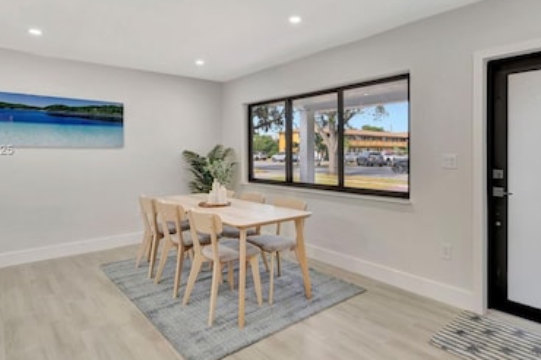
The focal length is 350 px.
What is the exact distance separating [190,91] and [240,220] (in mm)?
3222

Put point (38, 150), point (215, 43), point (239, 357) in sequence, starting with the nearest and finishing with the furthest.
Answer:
1. point (239, 357)
2. point (215, 43)
3. point (38, 150)

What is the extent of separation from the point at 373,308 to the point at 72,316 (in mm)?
2404

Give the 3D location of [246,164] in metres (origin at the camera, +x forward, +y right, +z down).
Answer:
(5.38, -0.34, -0.27)

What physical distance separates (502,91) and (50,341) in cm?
378

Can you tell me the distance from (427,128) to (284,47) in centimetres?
183

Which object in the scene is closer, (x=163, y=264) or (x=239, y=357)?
(x=239, y=357)

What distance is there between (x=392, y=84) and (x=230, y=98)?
290 cm

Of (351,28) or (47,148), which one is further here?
(47,148)

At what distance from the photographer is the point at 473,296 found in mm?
2739

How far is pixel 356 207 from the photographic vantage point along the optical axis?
3.73 meters

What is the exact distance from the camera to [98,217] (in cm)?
480

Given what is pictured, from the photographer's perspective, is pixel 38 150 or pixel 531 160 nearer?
pixel 531 160

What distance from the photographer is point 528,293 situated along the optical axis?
259 centimetres

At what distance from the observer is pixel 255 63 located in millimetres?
4497

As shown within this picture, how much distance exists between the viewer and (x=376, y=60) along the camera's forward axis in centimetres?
334

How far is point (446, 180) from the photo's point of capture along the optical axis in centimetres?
286

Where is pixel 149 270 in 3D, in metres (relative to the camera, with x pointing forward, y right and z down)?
(3.83, -1.24, 0.92)

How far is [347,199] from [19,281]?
3.44 metres

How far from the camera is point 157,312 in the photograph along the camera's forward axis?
2.95 metres

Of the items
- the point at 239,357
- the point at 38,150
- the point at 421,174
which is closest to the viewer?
the point at 239,357

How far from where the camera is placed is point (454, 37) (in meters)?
2.69

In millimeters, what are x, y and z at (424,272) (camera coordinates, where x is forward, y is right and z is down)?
(3078, 1393, 812)
